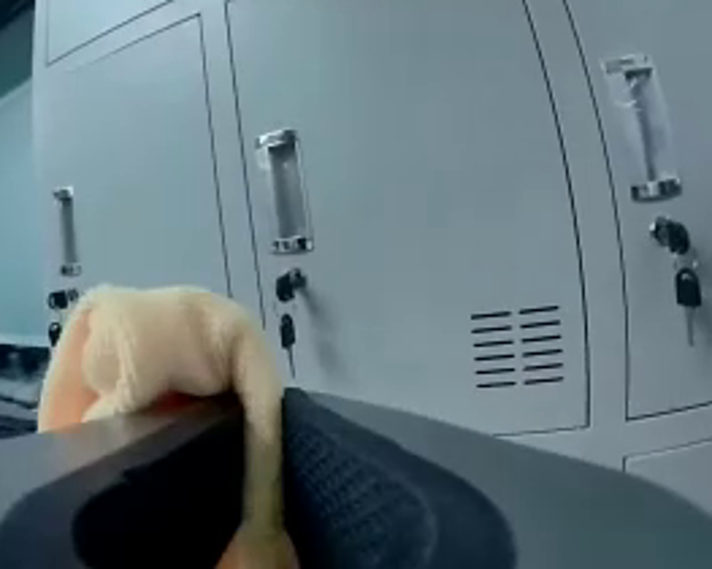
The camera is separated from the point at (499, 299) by 31.9 centimetres.
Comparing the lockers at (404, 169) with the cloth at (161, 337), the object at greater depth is the lockers.
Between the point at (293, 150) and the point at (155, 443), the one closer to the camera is the point at (155, 443).
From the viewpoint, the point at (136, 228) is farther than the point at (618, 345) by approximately 8.0 centimetres.
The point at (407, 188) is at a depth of 31.9 centimetres.
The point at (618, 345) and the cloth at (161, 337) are 32.8 centimetres apart.
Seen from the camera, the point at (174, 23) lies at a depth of 33.5 centimetres.
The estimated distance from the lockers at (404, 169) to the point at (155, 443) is 28.1 centimetres.
